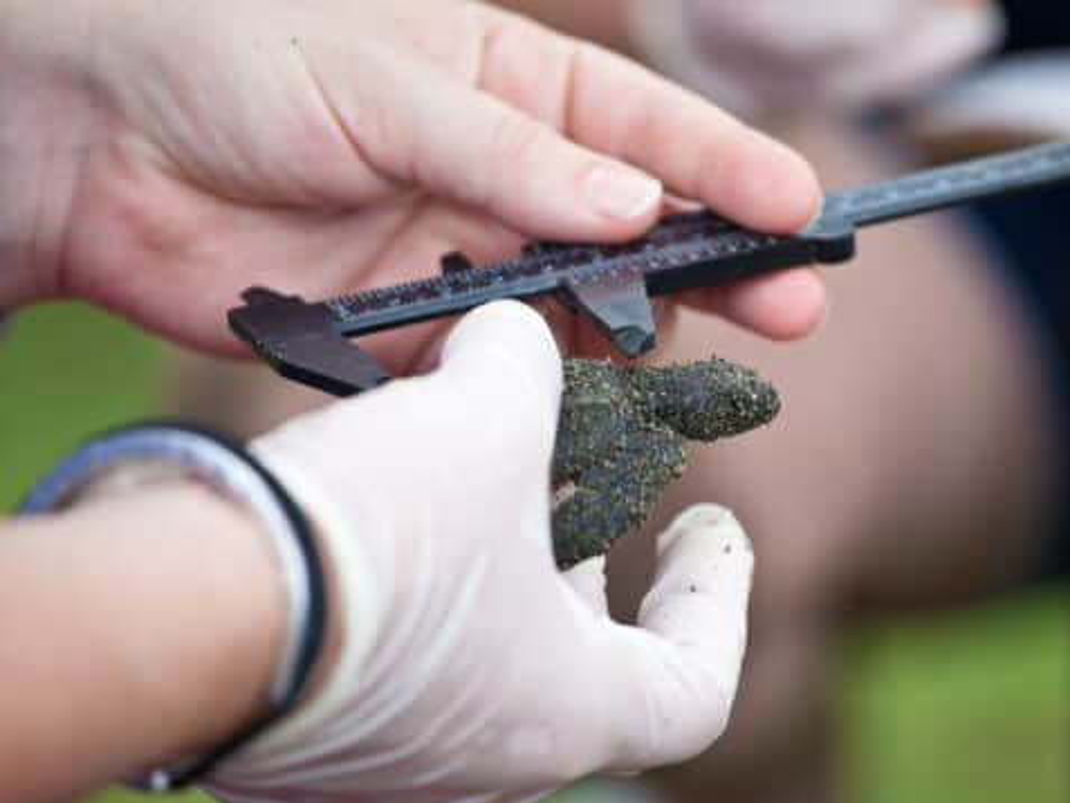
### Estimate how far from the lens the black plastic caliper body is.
57.6 cm

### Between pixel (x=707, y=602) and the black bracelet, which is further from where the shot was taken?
pixel (x=707, y=602)

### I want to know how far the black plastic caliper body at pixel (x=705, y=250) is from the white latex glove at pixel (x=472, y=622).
14.4 cm

